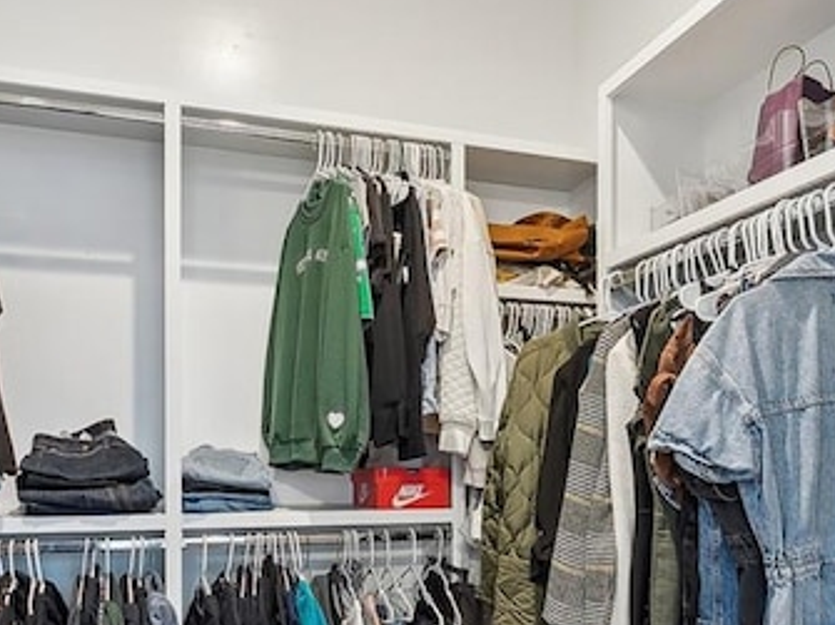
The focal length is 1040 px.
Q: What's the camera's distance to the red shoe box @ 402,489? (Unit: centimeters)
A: 269.4
